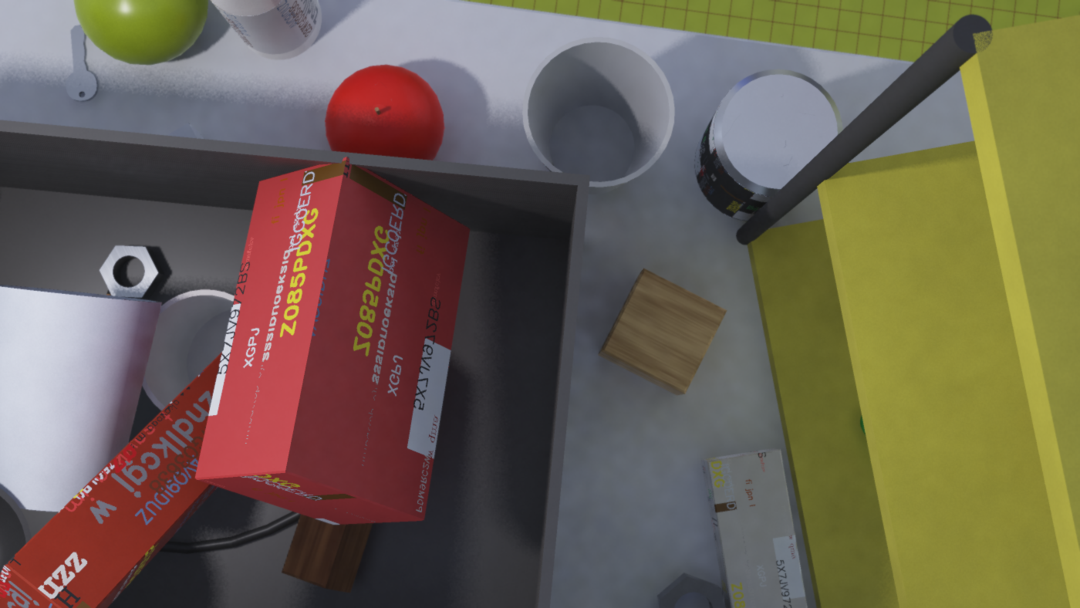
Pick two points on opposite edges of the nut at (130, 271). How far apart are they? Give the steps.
Physical span: about 3.9 cm
Opposite edges: (101, 268), (164, 275)
Span in the image = sqrt((164 - 101)^2 + (275 - 268)^2) = 63 px
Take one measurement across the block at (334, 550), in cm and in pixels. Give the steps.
Physical span: about 4.2 cm
Opposite edges: (293, 538), (360, 559)
Span in the image = sqrt((360 - 293)^2 + (559 - 538)^2) = 70 px
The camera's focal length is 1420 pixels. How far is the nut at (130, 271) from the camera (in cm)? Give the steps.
Distance from the camera = focal length * physical span / span in the image = 1420 * 3.9 / 63 = 87.9 cm
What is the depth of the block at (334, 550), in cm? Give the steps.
Distance from the camera = focal length * physical span / span in the image = 1420 * 4.2 / 70 = 85.2 cm
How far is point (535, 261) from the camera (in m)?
0.906
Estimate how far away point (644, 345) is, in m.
0.848
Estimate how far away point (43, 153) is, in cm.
75.1
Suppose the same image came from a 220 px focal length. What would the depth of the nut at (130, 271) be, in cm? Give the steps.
Distance from the camera = focal length * physical span / span in the image = 220 * 3.9 / 63 = 13.6 cm
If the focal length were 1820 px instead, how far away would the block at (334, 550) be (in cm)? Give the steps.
Distance from the camera = focal length * physical span / span in the image = 1820 * 4.2 / 70 = 109.2 cm
